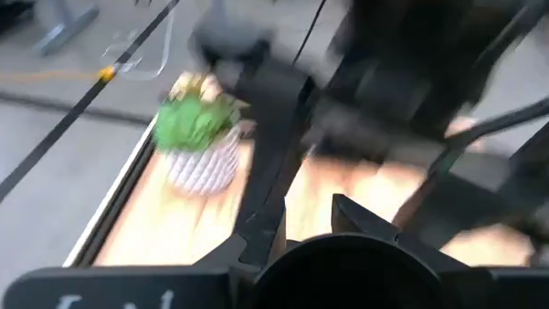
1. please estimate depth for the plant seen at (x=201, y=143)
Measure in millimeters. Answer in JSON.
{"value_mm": 440}
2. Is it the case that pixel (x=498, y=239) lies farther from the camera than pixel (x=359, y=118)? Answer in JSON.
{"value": true}
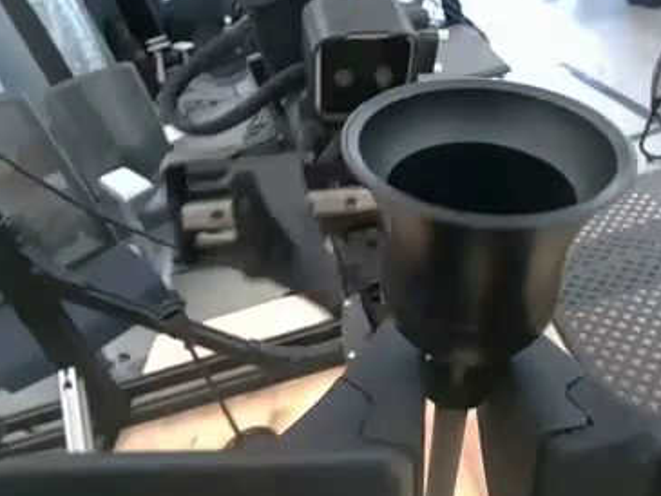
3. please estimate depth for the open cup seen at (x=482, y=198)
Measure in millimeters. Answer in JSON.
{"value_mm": 84}
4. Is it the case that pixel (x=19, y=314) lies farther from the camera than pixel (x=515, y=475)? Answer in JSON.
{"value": true}
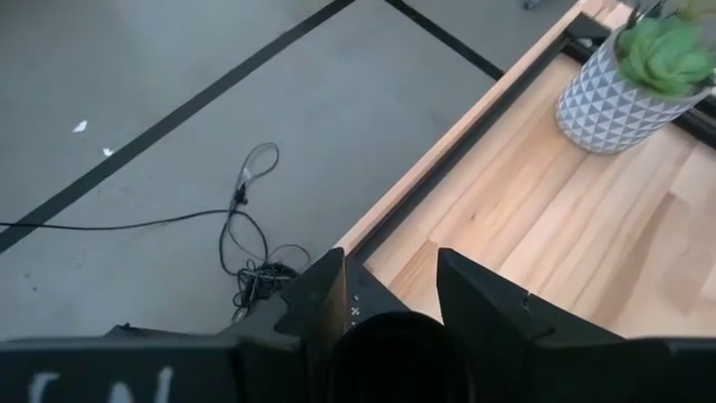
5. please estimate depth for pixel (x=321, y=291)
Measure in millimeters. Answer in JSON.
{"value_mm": 77}
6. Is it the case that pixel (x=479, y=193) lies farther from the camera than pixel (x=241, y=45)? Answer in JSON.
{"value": false}
